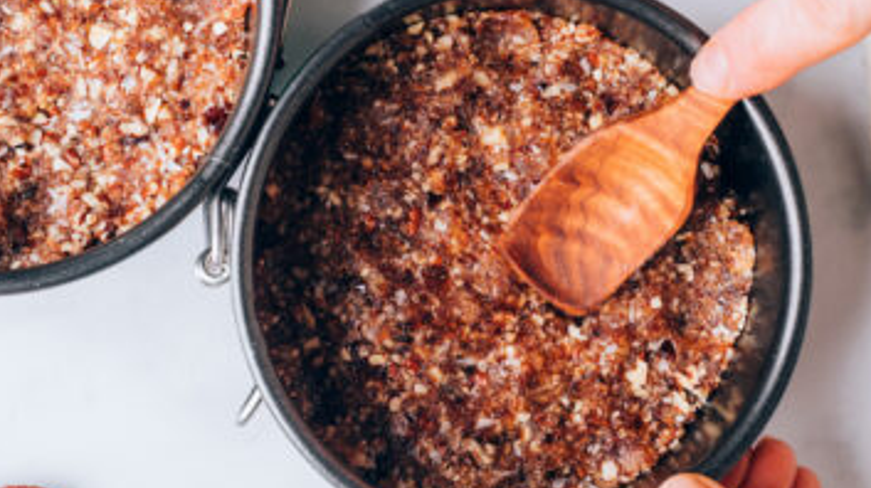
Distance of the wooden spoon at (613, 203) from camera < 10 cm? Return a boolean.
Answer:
False
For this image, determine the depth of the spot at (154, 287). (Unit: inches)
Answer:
13.7 in.
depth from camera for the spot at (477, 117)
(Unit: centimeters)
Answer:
32.3 cm.
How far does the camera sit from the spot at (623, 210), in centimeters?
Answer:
31.1 cm.
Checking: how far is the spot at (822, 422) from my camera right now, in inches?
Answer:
14.0 in.
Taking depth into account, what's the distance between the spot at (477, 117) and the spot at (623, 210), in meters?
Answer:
0.036 m.
